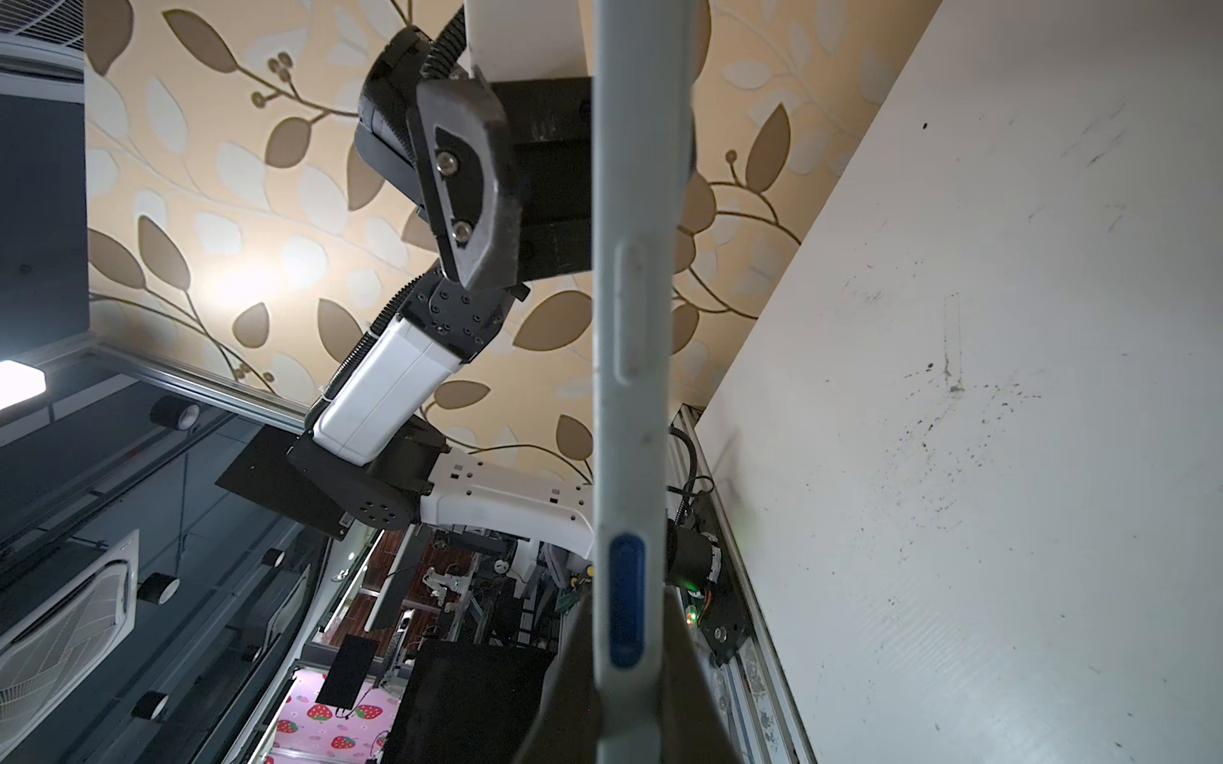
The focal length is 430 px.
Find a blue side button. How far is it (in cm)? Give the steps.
Location: (626, 555)
Edge pixels: (626, 533), (626, 668)
Apparent size = 668 - 533 = 135 px
True size ≈ 2.1 cm
Depth = focal length * true size / apparent size = 430 * 2.1 / 135 = 6.7 cm
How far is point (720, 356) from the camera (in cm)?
75.4
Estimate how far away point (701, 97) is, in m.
0.605
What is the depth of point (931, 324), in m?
0.360
